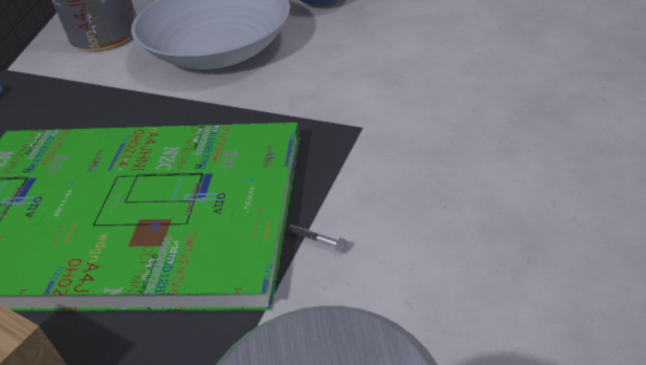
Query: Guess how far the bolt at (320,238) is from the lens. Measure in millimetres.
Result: 351 millimetres, roughly.
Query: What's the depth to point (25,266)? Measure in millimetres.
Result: 345 millimetres from the camera.
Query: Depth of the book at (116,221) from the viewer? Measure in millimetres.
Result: Depth: 365 millimetres.
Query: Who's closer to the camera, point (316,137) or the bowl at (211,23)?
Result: I'd say point (316,137).
